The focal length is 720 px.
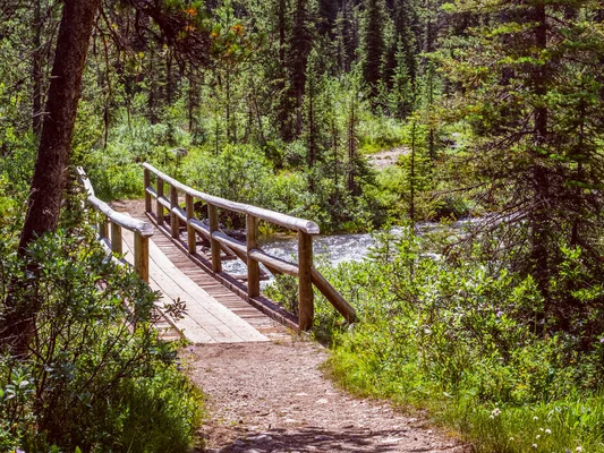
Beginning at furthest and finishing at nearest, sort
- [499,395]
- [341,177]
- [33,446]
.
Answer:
1. [341,177]
2. [499,395]
3. [33,446]

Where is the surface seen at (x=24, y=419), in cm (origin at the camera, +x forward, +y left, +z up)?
(394, 151, -105)

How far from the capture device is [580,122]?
8.46 metres

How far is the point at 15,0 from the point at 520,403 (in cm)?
590

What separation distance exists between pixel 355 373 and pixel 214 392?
4.13ft

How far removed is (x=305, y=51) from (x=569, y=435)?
33924 millimetres

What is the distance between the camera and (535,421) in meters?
4.43

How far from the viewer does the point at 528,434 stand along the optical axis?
13.9ft

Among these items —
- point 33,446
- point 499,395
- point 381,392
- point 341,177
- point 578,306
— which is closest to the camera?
point 33,446

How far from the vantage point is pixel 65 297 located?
13.8 ft

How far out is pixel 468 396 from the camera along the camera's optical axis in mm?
4997

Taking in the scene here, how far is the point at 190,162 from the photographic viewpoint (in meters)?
26.4

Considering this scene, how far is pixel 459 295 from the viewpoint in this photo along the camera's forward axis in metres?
5.99

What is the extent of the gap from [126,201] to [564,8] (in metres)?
19.3

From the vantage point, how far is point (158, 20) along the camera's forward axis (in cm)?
666

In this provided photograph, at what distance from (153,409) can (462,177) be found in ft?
19.4

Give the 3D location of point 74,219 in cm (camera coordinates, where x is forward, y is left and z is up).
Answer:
(887, 279, 9)

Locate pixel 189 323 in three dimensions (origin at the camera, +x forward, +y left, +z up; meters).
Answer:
(8.77, 1.36, -1.18)

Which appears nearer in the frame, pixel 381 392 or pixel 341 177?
pixel 381 392

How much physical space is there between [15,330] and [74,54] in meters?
2.14

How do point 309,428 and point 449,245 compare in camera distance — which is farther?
point 449,245

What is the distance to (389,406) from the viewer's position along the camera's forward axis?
5.66m

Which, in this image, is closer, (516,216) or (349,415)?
(349,415)
